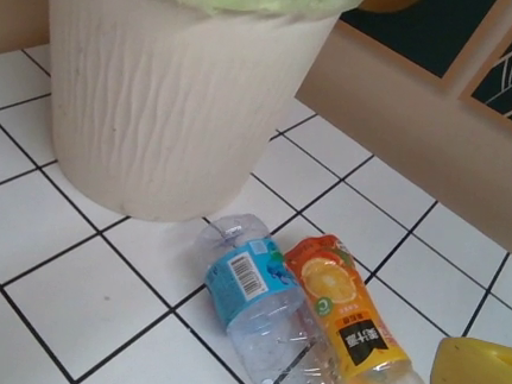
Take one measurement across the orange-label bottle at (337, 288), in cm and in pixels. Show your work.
Physical span ≈ 11.7 cm
Endpoints: (312, 237), (375, 367)
Span in pixels = sqrt((375 - 312)^2 + (367 - 237)^2) = 144 px
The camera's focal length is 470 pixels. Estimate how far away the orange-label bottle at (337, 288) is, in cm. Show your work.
Depth = focal length * physical span / span in pixels = 470 * 11.7 / 144 = 38.2 cm
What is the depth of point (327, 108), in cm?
74.0
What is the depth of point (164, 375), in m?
0.358
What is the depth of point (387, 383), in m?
0.343
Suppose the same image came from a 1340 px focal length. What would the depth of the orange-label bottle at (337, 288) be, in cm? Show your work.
Depth = focal length * physical span / span in pixels = 1340 * 11.7 / 144 = 108.9 cm
